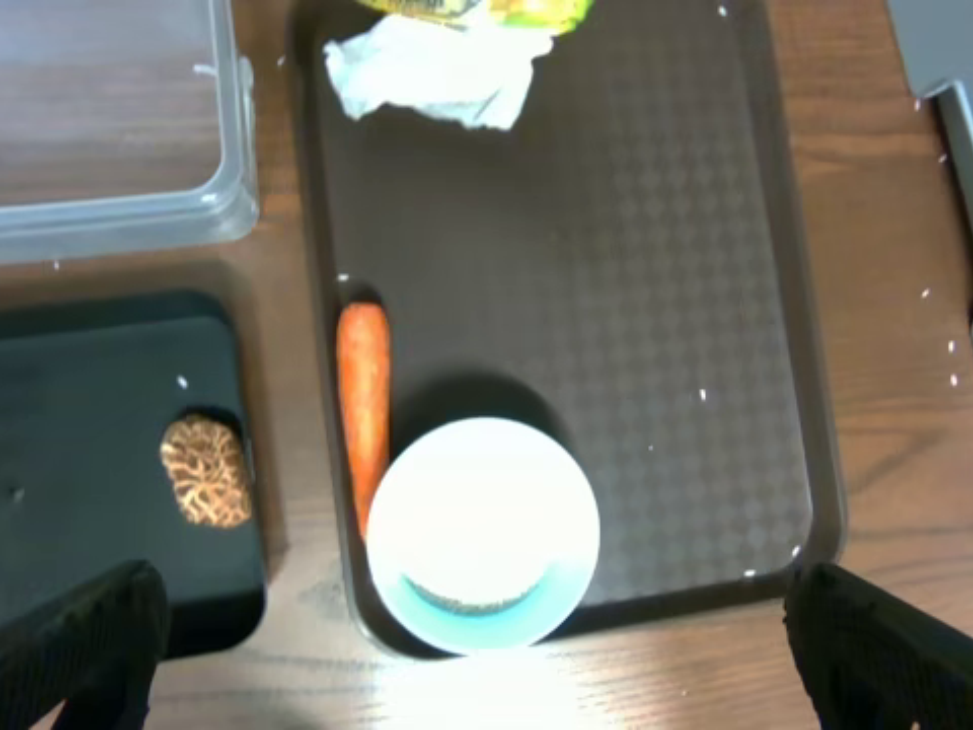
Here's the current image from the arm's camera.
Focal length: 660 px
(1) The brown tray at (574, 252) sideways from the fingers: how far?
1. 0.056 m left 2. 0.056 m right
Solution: 2
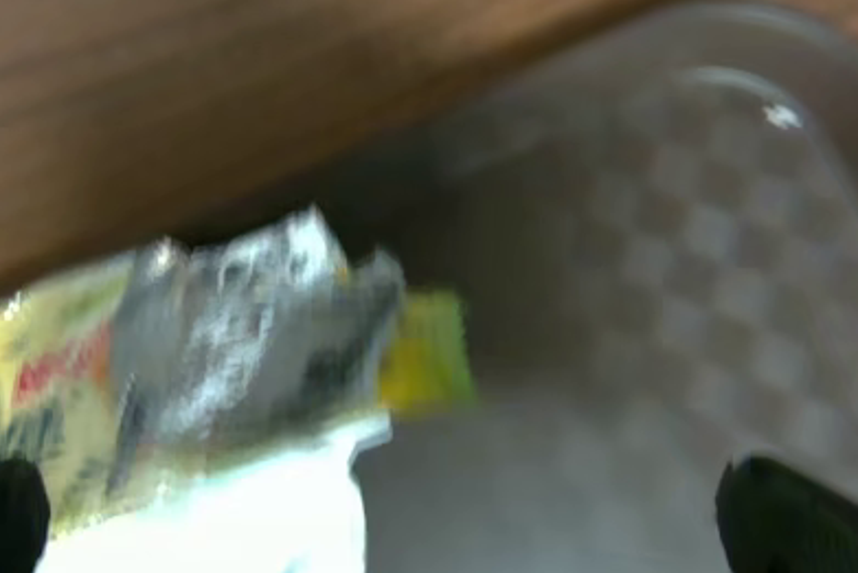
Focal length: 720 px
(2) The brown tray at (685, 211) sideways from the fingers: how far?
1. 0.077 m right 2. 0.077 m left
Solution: 1
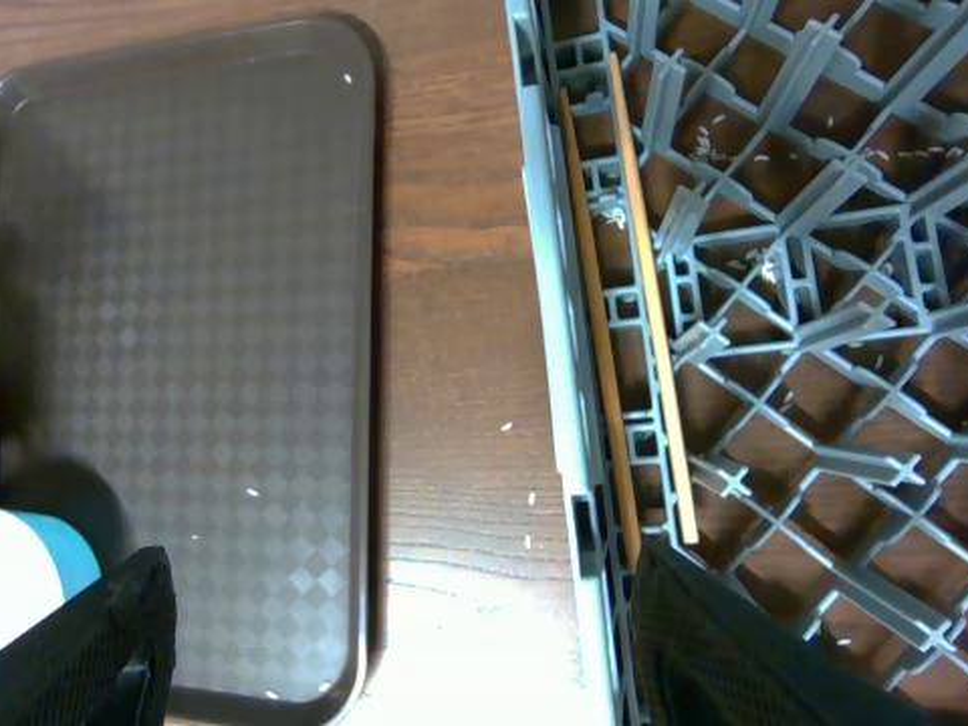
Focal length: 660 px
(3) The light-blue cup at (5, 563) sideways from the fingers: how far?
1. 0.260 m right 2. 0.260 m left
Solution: 2
